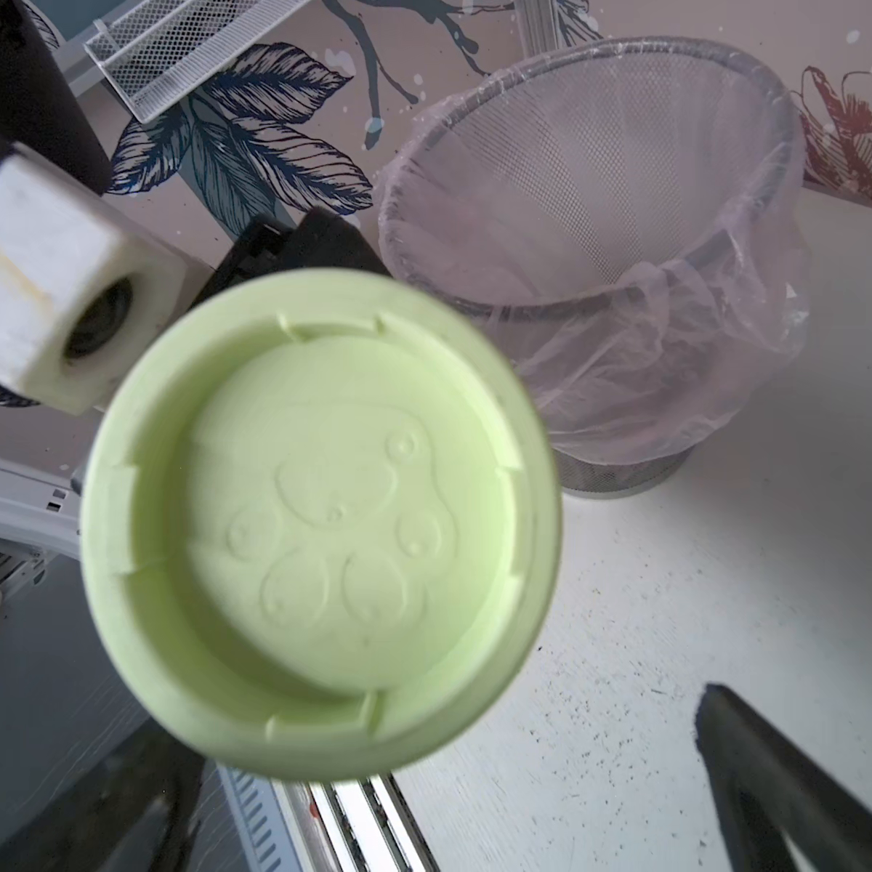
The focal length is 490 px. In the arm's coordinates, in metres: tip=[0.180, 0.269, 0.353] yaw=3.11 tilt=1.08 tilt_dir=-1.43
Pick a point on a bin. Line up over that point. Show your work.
Bin: at (594, 172)
Going straight down, the gripper lands at: (453, 710)
Error right in the picture ~ 0.073 m
Error up in the picture ~ 0.379 m
Picture right, in the arm's axes = (cos(yaw), sin(yaw)) = (cos(3.11), sin(3.11)) = (-1.000, 0.032)
Picture up, in the arm's axes = (-sin(yaw), cos(yaw)) = (-0.032, -1.000)
Move = error right * picture right + error up * picture up = 0.073 * (-1.000, 0.032) + 0.379 * (-0.032, -1.000) = (-0.085, -0.377) m
Goal = tip + move = (0.180, 0.269) + (-0.085, -0.377) = (0.095, -0.108) m
Length of the move = sqrt((-0.085)**2 + (-0.377)**2) = 0.386 m
Lined up already (within 0.02 m)? 0.386 >= 0.02, so no
